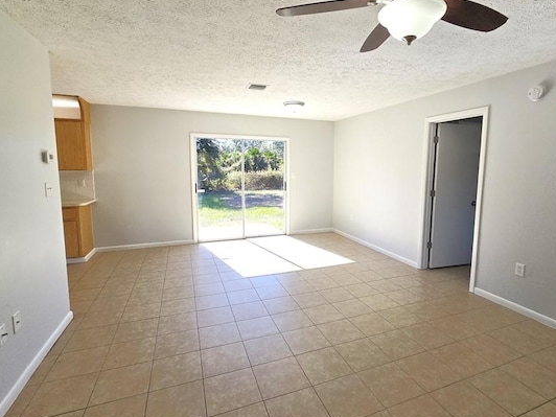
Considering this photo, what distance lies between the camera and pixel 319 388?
1.86 metres

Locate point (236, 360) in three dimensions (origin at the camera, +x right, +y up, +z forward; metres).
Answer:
(-0.29, -1.10, 2.17)

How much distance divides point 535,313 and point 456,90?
7.99 feet

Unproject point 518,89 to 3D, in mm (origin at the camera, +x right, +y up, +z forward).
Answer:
(2280, 1128, 2472)

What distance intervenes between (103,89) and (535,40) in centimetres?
433

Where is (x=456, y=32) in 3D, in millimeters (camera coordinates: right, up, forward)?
(1234, 1215, 1824)

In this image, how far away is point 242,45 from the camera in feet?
7.10

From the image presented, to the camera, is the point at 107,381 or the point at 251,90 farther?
the point at 251,90

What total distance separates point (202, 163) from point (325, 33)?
12.0ft

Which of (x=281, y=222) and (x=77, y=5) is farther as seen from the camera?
(x=281, y=222)

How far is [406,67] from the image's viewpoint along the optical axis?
2.51 meters

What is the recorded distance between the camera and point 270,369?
6.72 feet

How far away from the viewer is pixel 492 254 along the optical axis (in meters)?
2.86

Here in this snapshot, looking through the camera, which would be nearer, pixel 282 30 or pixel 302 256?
pixel 282 30

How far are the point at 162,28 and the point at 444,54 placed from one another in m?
2.16

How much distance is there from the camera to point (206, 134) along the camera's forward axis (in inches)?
197

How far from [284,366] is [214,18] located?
2367mm

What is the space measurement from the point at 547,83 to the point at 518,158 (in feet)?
2.20

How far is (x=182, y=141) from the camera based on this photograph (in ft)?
16.1

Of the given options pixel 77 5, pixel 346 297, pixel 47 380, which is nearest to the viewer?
pixel 77 5

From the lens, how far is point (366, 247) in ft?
16.1

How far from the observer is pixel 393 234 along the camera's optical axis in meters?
4.28

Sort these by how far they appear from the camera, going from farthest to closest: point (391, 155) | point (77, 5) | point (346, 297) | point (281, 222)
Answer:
1. point (281, 222)
2. point (391, 155)
3. point (346, 297)
4. point (77, 5)
